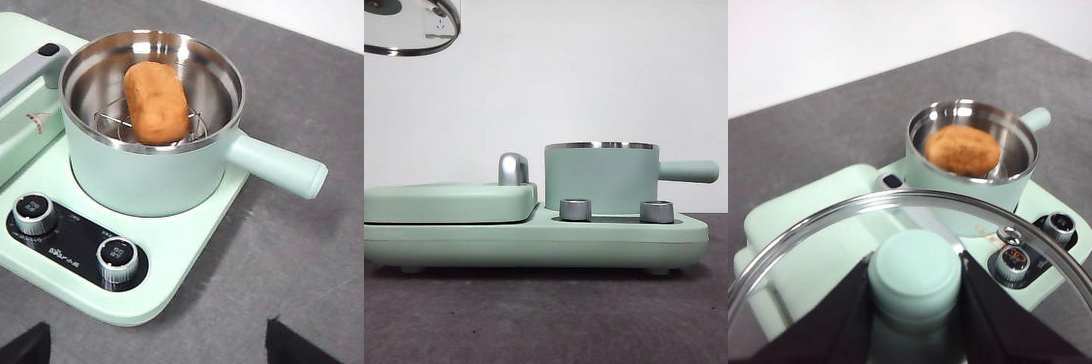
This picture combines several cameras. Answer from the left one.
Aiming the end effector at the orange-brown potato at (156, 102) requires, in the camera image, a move up.
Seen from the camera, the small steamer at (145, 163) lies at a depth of 13.2 inches.
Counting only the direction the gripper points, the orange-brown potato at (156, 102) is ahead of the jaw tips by 10.7 inches.
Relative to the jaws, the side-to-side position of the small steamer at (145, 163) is 0.4 inches to the left.
